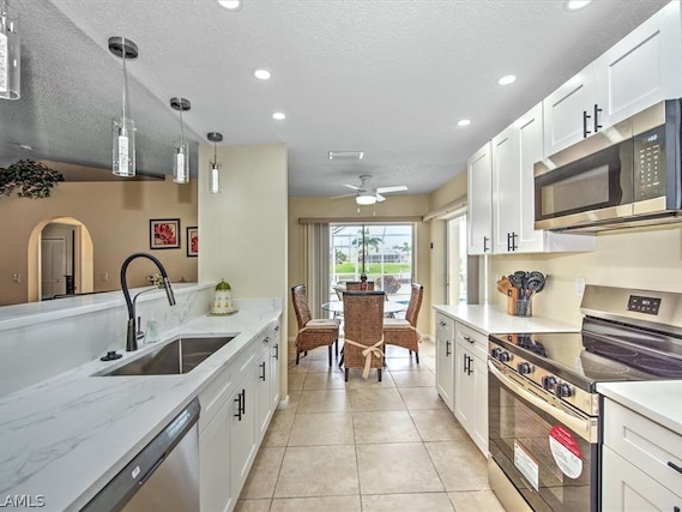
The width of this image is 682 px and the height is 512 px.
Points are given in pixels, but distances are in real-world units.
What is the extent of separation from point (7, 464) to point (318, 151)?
309 cm

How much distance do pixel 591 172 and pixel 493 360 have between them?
116 cm

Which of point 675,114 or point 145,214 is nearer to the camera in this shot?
point 675,114

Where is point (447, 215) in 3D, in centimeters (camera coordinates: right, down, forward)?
(163, -62, 485)

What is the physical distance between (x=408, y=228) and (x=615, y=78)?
4.57 m

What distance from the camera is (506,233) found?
96.2 inches

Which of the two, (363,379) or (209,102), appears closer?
(209,102)

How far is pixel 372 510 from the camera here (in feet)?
6.00

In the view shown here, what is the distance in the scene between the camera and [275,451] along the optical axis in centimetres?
240

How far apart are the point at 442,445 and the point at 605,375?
1581 mm

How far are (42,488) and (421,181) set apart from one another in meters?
4.76

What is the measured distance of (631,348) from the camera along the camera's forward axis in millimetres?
1596

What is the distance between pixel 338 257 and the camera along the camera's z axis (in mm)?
6184

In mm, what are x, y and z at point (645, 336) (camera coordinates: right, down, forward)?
(1526, 402, 1589)

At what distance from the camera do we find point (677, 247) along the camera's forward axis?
4.96 feet

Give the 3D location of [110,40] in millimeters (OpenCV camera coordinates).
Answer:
(-1161, -1089, 1617)

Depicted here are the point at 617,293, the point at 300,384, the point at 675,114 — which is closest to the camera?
the point at 675,114

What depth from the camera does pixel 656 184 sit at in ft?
4.01

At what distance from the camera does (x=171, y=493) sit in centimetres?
104

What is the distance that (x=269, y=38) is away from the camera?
160cm

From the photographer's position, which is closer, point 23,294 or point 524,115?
point 524,115

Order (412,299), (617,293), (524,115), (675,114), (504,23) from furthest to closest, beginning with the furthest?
1. (412,299)
2. (524,115)
3. (617,293)
4. (504,23)
5. (675,114)

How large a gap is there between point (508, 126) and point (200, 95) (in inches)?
90.1
